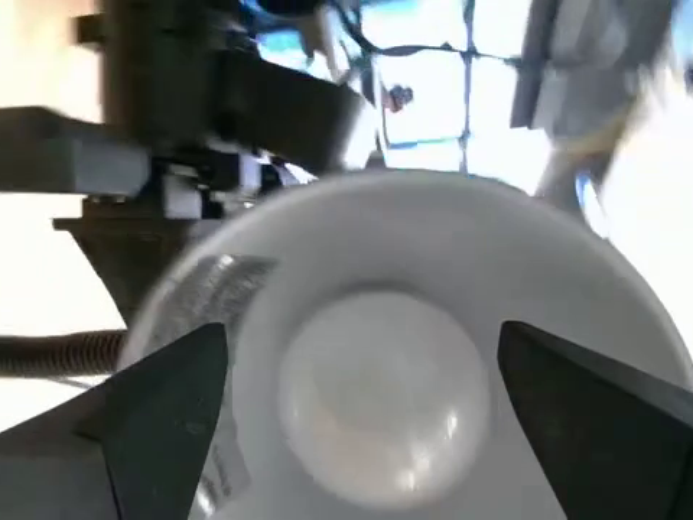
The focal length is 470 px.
Need to know the nearer one: the surface at x=664, y=488 or the surface at x=58, y=156. Answer in JSON.

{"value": "surface at x=664, y=488"}

Need to know the nearer one: the surface at x=595, y=487 or the surface at x=93, y=187. Answer in JSON.

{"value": "surface at x=595, y=487"}

Need to know the nearer one: the surface at x=116, y=189 or the surface at x=38, y=57. Answer in JSON.

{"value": "surface at x=116, y=189"}

Are the camera and the surface at x=33, y=224 separated by more than 8.2 inches? Answer in JSON.

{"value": true}

